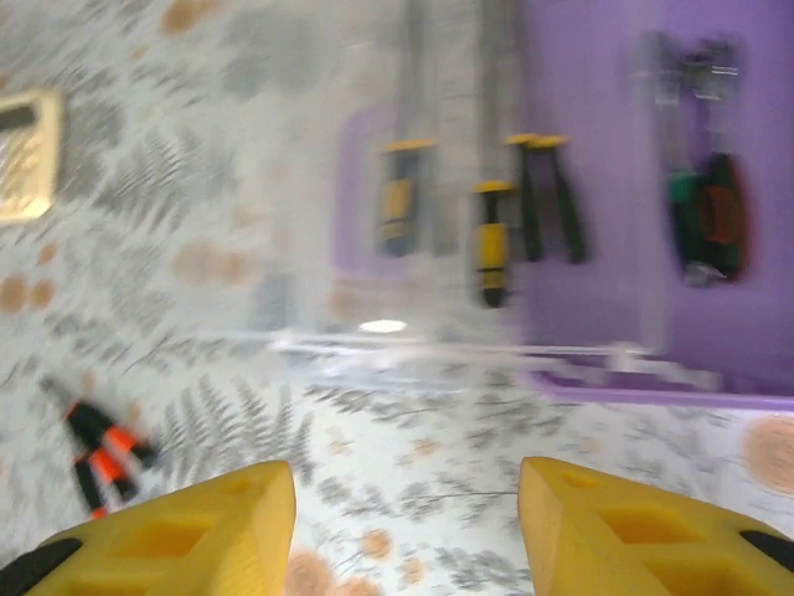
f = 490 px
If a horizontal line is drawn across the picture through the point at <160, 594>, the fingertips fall above it.
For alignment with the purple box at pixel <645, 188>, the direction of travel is right.
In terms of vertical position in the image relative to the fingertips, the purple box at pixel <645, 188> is further up.
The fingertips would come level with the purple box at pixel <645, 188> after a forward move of 22 centimetres.
